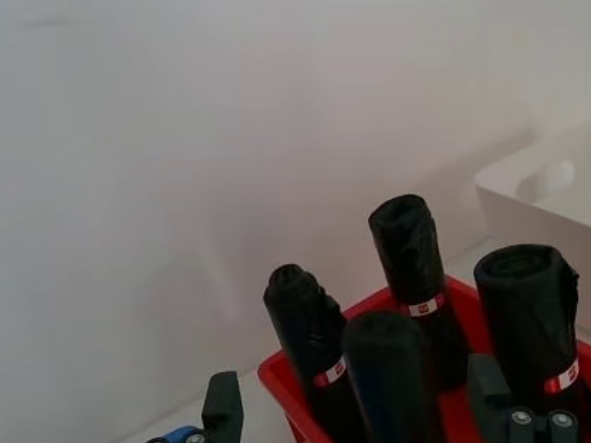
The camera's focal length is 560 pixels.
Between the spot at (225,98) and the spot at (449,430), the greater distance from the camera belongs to the spot at (225,98).
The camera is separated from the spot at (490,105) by 0.597 metres.
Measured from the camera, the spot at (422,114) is 0.565 metres away.
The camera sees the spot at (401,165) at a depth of 0.572 metres.
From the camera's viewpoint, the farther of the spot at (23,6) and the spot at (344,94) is the spot at (344,94).
